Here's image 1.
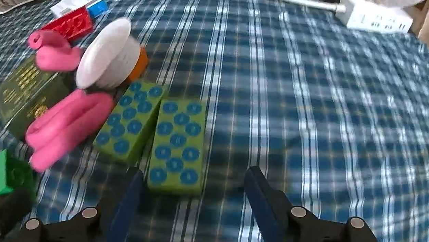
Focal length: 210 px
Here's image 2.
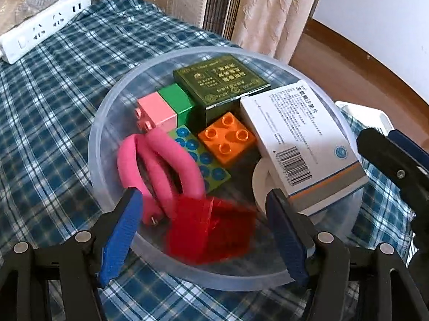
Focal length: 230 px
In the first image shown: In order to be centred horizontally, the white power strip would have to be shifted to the left.
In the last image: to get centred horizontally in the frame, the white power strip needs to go right.
